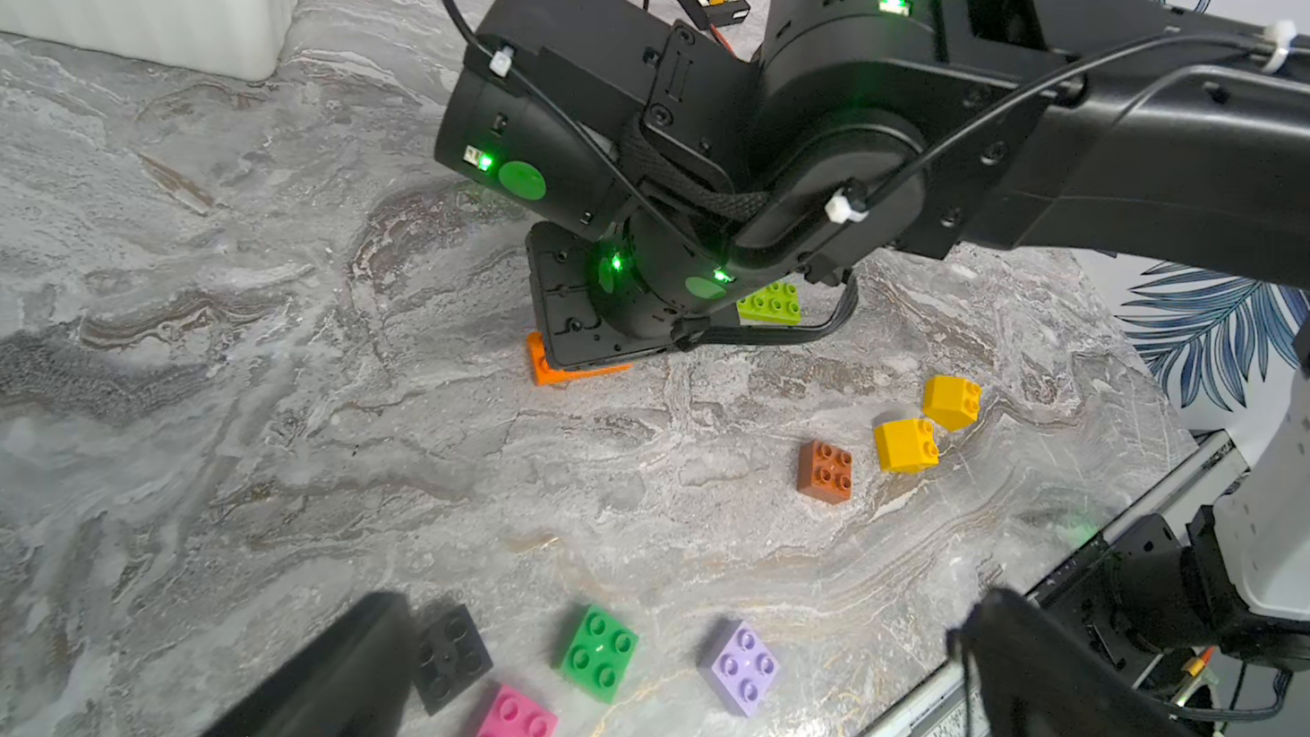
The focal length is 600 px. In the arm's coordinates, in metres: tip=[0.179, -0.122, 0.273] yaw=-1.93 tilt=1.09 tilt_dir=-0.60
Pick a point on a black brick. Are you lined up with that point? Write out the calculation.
Black brick: pixel (451, 657)
Where the gripper would land, going straight down: (484, 671)
Gap right in the picture ≈ -0.016 m
Gap up in the picture ≈ 0.006 m
Picture right, in the arm's axes = (cos(yaw), sin(yaw)) = (cos(-1.93), sin(-1.93)) = (-0.352, -0.936)
Picture up, in the arm's axes = (-sin(yaw), cos(yaw)) = (0.936, -0.352)
Move = gap right × picture right + gap up × picture up = -0.016 × (-0.352, -0.936) + 0.006 × (0.936, -0.352) = (0.011, 0.013) m
Target = tip + move = (0.179, -0.122) + (0.011, 0.013) = (0.190, -0.109) m
Distance to move = √(0.011² + 0.013²) = 0.017 m
Lined up (within 0.02 m)? 0.017 < 0.02, so yes
